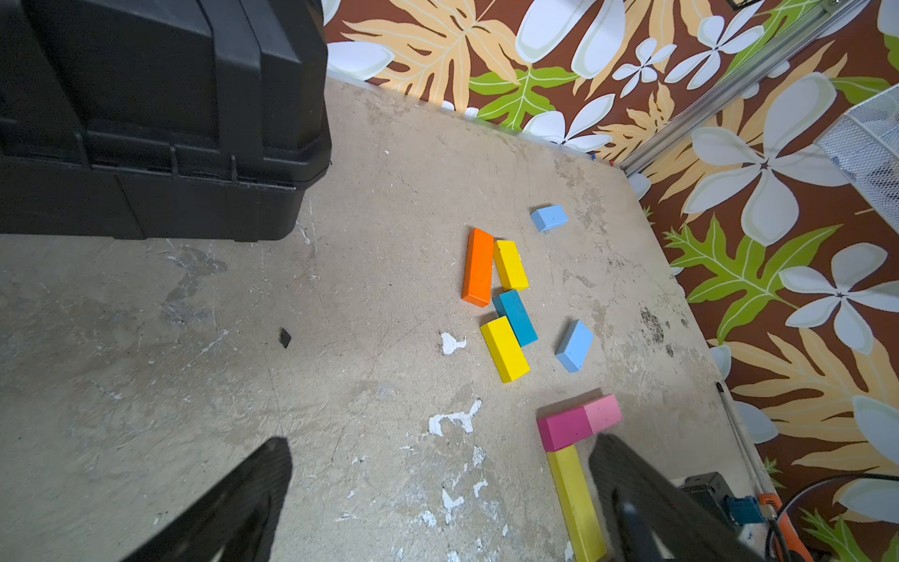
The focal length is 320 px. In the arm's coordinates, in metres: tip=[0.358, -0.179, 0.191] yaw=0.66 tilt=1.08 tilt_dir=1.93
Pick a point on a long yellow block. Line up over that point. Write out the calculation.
Long yellow block: pixel (507, 258)
Spot straight below the gripper: (331, 466)
Offset right in the image ≈ 0.169 m
Offset up in the image ≈ 0.208 m
Image right, in the arm's axes = (cos(yaw), sin(yaw)) = (cos(0.66), sin(0.66)) = (0.790, 0.613)
Image up, in the arm's axes = (-sin(yaw), cos(yaw)) = (-0.613, 0.790)
Move = offset right · image right + offset up · image up = 0.169 · (0.790, 0.613) + 0.208 · (-0.613, 0.790) = (0.006, 0.268) m
Goal = tip + move = (0.358, -0.179) + (0.006, 0.268) = (0.364, 0.089) m
Length of the move = √(0.006² + 0.268²) = 0.268 m
Lined up already (within 0.02 m)? 0.268 ≥ 0.02, so no
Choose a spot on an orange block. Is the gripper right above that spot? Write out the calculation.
Orange block: pixel (479, 262)
Spot straight below the gripper: (331, 466)
Offset right in the image ≈ 0.127 m
Offset up in the image ≈ 0.191 m
Image right, in the arm's axes = (cos(yaw), sin(yaw)) = (cos(0.66), sin(0.66)) = (0.790, 0.613)
Image up, in the arm's axes = (-sin(yaw), cos(yaw)) = (-0.613, 0.790)
Move = offset right · image right + offset up · image up = 0.127 · (0.790, 0.613) + 0.191 · (-0.613, 0.790) = (-0.017, 0.229) m
Goal = tip + move = (0.358, -0.179) + (-0.017, 0.229) = (0.341, 0.050) m
Length of the move = √((-0.017)² + 0.229²) = 0.230 m
Lined up (within 0.02 m)? 0.230 ≥ 0.02, so no
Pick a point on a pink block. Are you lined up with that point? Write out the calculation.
Pink block: pixel (604, 412)
Spot straight below the gripper: (331, 466)
Offset right in the image ≈ 0.292 m
Offset up in the image ≈ 0.050 m
Image right, in the arm's axes = (cos(yaw), sin(yaw)) = (cos(0.66), sin(0.66)) = (0.790, 0.613)
Image up, in the arm's axes = (-sin(yaw), cos(yaw)) = (-0.613, 0.790)
Move = offset right · image right + offset up · image up = 0.292 · (0.790, 0.613) + 0.050 · (-0.613, 0.790) = (0.200, 0.218) m
Goal = tip + move = (0.358, -0.179) + (0.200, 0.218) = (0.558, 0.039) m
Length of the move = √(0.200² + 0.218²) = 0.296 m
Lined up (within 0.02 m)? 0.296 ≥ 0.02, so no
